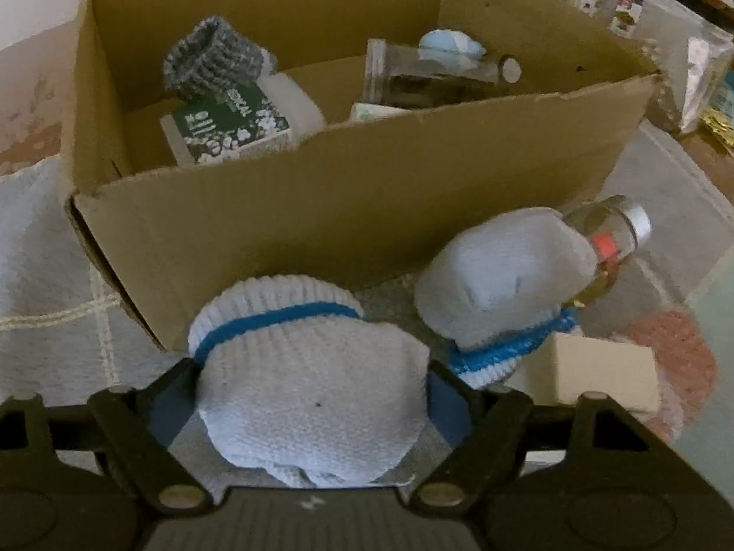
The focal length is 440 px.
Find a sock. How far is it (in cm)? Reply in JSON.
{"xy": [311, 397], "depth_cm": 12.4}
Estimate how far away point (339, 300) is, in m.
0.157
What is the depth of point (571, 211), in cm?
23.8
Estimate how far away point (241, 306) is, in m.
0.151
